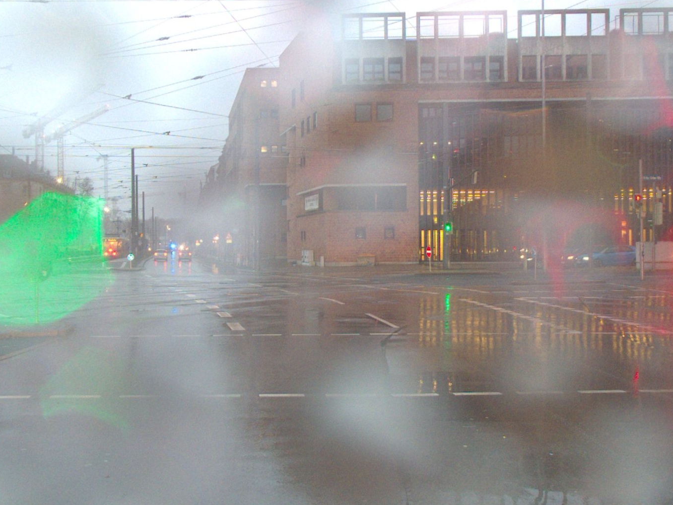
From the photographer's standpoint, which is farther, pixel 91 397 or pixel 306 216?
pixel 306 216

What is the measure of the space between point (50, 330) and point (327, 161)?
177 feet

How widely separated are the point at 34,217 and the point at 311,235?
61529 millimetres

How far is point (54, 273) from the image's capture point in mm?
15586

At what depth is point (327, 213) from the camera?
67110 mm

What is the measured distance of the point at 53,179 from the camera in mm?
11274

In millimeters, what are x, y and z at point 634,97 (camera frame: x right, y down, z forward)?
(24577, -12221, 65942)

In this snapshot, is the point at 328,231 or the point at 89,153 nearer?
the point at 89,153

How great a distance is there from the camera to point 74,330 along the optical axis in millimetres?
14478

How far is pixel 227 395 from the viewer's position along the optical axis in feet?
27.0

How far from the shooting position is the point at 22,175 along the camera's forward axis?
11.2m

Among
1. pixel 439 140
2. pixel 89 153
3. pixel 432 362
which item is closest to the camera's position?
pixel 432 362

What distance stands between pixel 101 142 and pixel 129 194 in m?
47.2

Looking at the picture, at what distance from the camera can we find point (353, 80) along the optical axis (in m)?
67.0

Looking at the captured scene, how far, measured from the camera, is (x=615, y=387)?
899cm

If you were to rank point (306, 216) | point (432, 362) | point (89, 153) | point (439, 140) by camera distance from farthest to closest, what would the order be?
point (306, 216), point (439, 140), point (89, 153), point (432, 362)

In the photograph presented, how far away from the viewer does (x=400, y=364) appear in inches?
402

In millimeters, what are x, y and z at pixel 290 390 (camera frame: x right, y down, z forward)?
(-494, 1406, 8575)

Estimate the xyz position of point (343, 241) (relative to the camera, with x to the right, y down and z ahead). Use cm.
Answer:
(61, -88, 6711)

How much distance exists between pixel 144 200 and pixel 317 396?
51.3m

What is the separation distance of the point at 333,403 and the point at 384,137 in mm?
60203

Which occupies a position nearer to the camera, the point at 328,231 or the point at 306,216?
the point at 328,231

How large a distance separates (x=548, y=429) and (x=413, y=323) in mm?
25807
